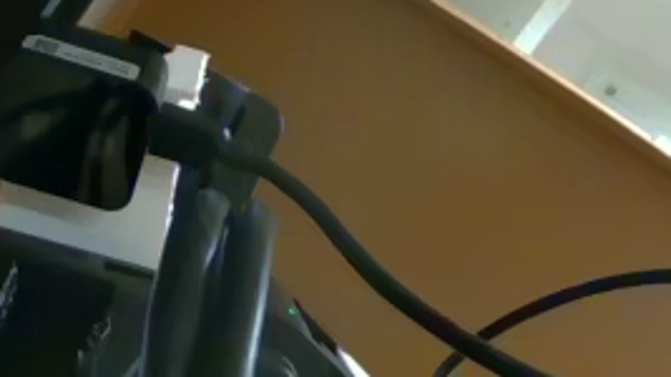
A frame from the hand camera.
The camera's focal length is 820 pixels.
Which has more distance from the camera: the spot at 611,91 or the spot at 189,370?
the spot at 611,91
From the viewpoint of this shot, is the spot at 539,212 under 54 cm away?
no
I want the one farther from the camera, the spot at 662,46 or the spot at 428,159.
the spot at 662,46
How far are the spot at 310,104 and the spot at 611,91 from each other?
132.5 cm
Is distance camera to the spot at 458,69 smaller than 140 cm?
yes
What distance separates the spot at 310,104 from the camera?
101.7 cm
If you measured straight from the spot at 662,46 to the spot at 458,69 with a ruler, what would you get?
130.6 cm
